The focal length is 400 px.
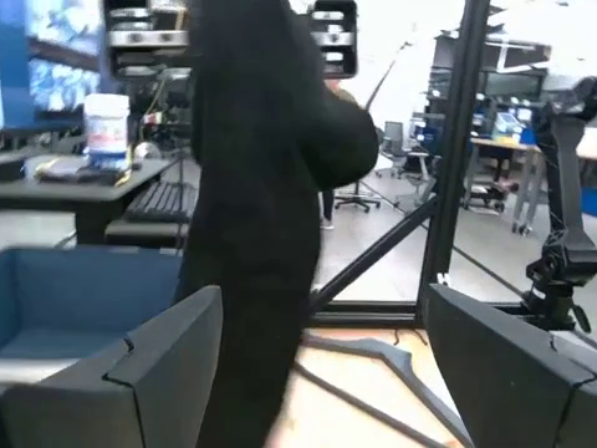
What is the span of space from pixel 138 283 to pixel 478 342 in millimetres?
580

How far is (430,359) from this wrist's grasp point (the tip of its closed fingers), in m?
0.575

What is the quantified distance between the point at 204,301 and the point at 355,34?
0.285 metres

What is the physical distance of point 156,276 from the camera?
0.591 meters

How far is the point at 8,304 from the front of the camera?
1.824 feet

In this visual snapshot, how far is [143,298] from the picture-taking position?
590 millimetres

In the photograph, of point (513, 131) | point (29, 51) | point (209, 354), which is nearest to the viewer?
point (209, 354)

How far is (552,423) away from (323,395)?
1.617ft

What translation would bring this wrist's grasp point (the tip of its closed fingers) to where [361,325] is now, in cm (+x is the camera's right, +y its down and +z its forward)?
(10.1, 15.4, 58.5)

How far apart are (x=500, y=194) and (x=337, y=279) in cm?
543.9

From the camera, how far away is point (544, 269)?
0.732 meters

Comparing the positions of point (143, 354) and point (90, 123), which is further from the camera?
point (90, 123)

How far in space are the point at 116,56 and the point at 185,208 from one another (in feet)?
2.519

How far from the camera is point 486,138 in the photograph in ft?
16.914

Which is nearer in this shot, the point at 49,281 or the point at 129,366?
the point at 129,366

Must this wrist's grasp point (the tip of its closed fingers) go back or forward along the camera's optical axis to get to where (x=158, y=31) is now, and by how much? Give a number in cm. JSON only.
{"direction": "forward", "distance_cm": 16.5}

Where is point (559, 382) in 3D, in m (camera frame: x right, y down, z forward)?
(0.040, 0.024, 0.062)

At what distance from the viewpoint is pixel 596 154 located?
3.753 metres

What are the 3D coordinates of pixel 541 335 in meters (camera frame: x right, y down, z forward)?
(0.045, 0.021, 0.076)

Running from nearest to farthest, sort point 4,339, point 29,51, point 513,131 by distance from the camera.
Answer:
point 4,339, point 29,51, point 513,131

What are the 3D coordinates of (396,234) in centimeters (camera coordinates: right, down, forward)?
(15.8, 1.7, 66.3)

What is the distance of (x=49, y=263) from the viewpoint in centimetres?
57.8

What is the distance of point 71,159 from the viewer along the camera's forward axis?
1.101m

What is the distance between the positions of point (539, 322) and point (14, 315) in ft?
2.836

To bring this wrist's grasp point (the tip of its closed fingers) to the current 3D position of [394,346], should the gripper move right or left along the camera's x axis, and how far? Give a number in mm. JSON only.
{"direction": "right", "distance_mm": 143}

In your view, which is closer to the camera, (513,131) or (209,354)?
(209,354)

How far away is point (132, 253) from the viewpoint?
58.8 cm
